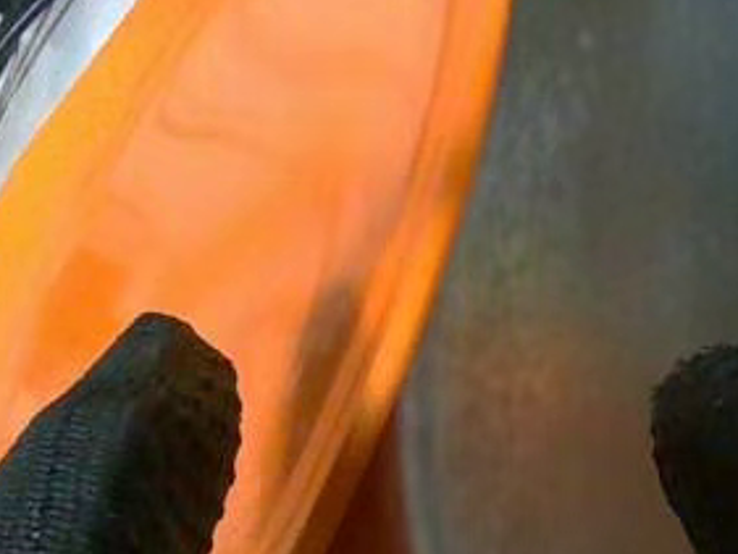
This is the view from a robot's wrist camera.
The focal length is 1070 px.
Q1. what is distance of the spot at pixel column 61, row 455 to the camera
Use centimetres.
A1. Looks like 7.5 cm.

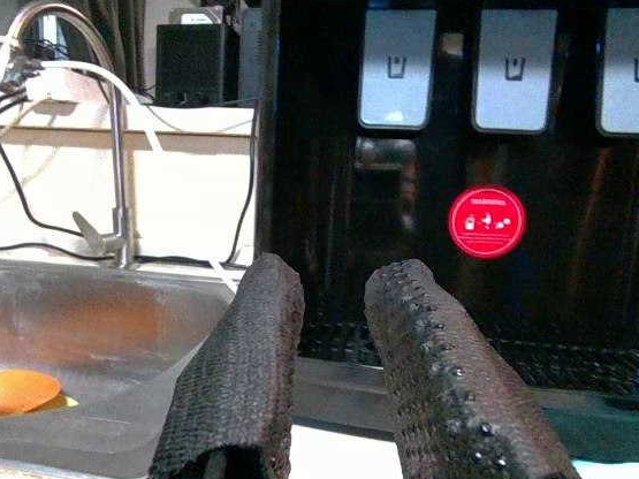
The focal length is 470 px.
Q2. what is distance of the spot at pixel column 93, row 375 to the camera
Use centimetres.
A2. Looks like 62.0 cm.

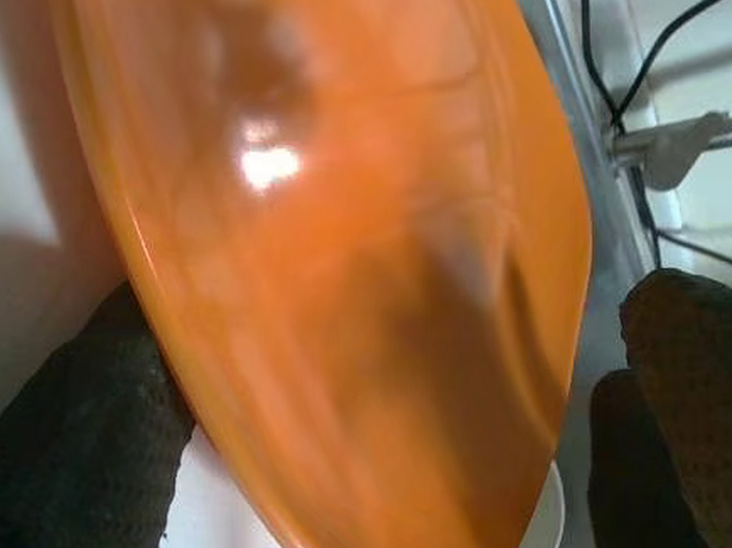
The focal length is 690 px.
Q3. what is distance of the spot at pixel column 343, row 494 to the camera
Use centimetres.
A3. Looks like 11.7 cm.

